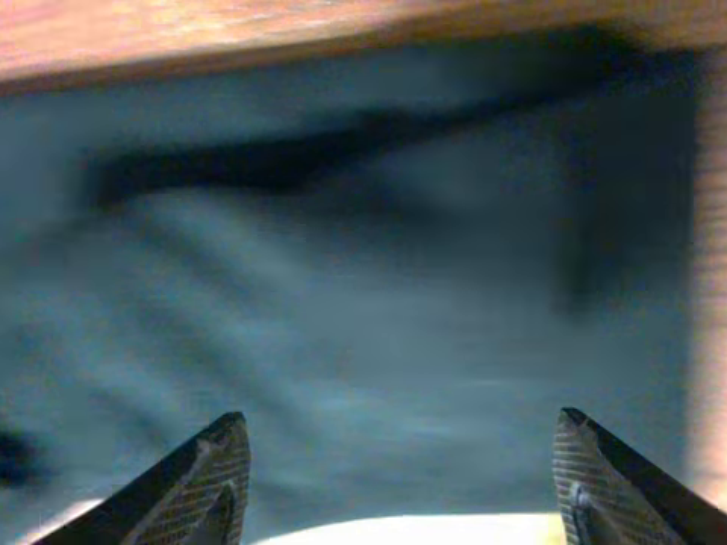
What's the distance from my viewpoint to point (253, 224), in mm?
157
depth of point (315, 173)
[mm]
146
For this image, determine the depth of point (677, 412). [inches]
6.6
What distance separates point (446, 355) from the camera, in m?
0.170
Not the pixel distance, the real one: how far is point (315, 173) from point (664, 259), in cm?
10.9
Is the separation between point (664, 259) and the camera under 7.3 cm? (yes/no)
No
